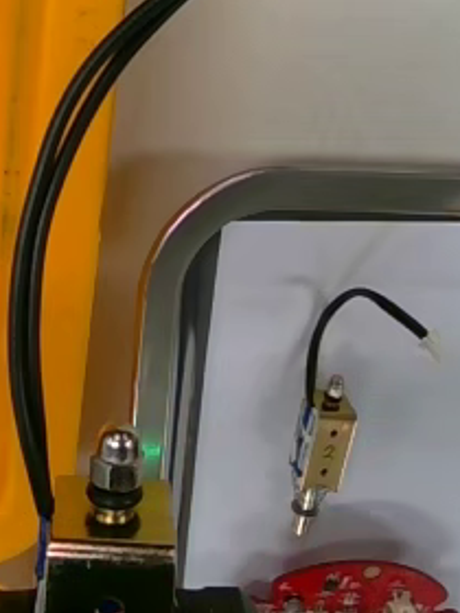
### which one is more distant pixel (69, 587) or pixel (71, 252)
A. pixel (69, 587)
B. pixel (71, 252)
B

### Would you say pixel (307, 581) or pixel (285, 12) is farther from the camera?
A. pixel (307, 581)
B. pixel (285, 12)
A

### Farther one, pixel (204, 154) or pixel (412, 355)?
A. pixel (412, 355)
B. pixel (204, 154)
A

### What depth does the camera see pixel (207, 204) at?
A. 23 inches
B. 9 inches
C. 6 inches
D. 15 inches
B

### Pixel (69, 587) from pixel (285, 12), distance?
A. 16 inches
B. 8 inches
B

